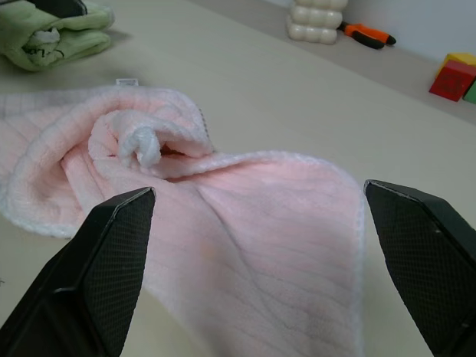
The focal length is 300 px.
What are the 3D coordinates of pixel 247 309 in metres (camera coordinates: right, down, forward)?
(0.005, 0.072, 0.165)

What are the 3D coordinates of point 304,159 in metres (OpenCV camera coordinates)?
(0.059, -0.016, 0.268)

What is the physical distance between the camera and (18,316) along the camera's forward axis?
0.052 m

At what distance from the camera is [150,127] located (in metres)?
0.187

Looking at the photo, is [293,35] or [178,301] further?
[293,35]

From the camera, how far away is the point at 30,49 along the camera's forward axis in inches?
12.99

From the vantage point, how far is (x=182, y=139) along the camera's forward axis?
21.9 cm

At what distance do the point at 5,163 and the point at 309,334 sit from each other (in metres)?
0.253

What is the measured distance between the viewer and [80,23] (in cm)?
37.2

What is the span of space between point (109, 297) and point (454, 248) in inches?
2.92

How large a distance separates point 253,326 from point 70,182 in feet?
0.517

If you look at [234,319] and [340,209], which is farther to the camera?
[340,209]

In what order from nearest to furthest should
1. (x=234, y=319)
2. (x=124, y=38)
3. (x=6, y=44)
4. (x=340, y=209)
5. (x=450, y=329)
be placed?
1. (x=450, y=329)
2. (x=234, y=319)
3. (x=340, y=209)
4. (x=6, y=44)
5. (x=124, y=38)

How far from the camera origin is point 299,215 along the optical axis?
22.1cm

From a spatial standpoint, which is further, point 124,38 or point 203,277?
point 124,38

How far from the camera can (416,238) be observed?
0.074m

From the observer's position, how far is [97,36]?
40.2cm

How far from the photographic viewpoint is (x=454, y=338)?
6.3 centimetres

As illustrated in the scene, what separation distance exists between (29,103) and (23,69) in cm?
8.6

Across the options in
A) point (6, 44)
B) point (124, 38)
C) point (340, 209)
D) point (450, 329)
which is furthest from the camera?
point (124, 38)

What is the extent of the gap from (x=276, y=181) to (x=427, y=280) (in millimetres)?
180

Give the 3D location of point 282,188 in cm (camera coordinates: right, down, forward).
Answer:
(3.5, 0.8, 24.1)

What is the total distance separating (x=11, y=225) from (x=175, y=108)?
0.481 feet
